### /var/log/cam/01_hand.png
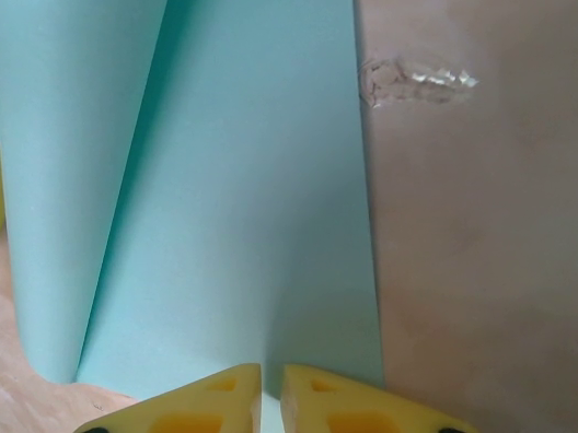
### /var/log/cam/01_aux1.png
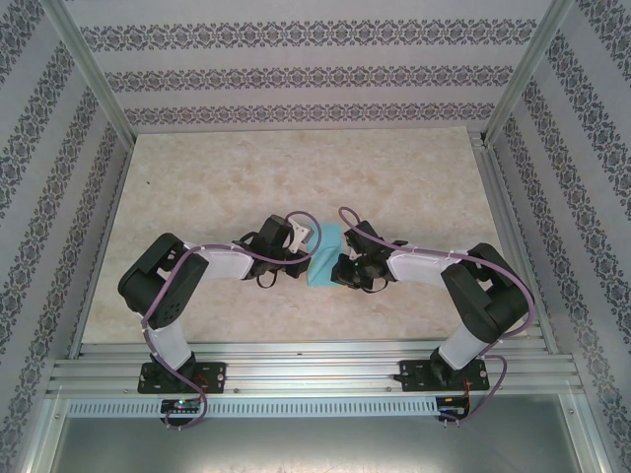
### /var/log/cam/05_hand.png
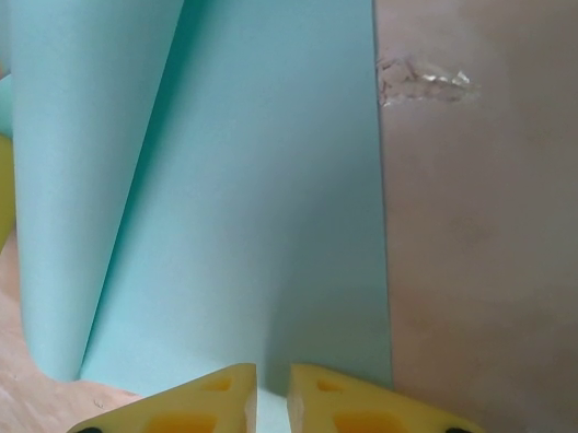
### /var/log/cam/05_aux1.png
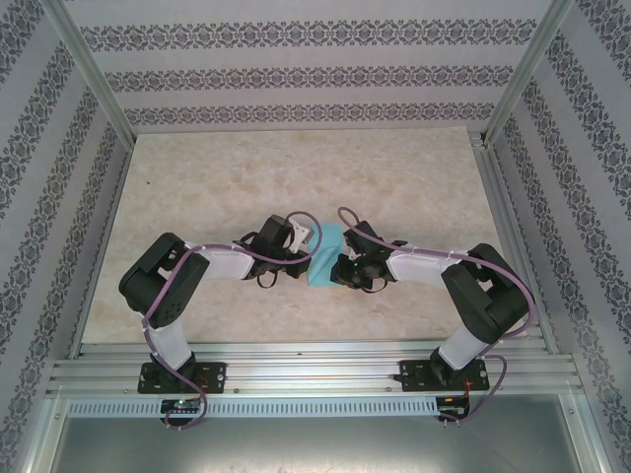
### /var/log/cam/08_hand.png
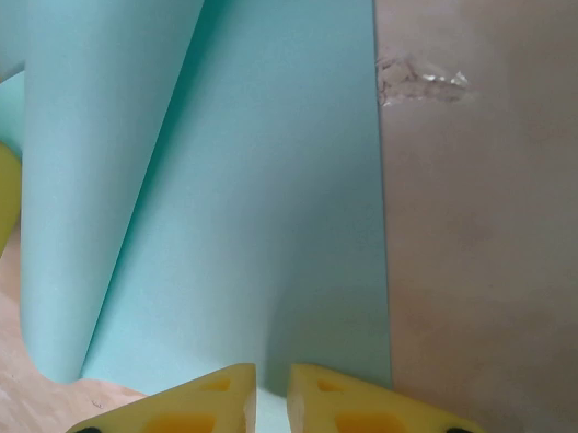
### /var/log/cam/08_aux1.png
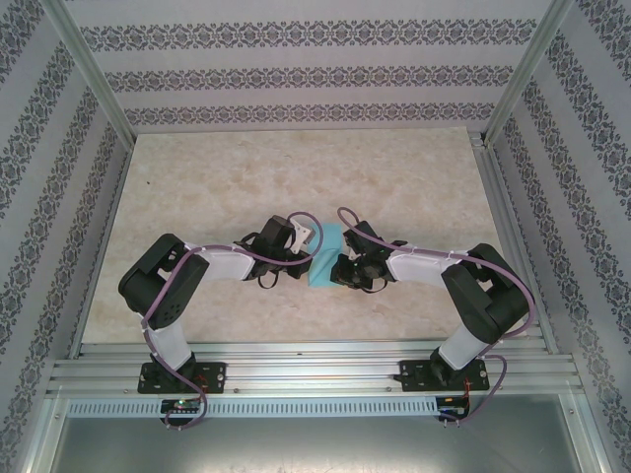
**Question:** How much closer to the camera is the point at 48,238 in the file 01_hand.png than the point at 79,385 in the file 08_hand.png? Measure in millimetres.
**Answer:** 47

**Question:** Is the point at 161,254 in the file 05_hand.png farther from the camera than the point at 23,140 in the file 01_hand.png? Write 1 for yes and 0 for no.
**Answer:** 1

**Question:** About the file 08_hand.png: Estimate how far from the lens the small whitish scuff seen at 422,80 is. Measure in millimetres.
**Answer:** 63

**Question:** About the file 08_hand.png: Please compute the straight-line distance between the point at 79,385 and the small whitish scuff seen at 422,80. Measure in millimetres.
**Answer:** 138

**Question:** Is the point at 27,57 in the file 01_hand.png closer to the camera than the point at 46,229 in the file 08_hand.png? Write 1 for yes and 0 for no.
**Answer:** 1

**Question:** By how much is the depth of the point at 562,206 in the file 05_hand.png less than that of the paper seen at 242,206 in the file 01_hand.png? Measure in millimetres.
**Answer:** 22

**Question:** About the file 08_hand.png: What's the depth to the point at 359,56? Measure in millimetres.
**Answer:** 66

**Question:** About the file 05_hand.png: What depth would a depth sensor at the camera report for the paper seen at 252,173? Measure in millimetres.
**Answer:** 81

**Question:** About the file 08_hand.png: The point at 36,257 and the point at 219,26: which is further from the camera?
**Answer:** point at 36,257

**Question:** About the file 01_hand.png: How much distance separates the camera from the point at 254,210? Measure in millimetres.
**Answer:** 80

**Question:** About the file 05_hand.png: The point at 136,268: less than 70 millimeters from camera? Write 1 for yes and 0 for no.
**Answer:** 0

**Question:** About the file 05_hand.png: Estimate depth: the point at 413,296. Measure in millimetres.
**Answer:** 73

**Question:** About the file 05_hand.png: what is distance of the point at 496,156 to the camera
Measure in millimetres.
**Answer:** 61

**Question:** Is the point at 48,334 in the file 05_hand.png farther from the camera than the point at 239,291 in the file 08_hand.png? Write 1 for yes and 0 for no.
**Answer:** 1

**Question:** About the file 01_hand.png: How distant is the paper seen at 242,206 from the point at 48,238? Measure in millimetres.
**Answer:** 44

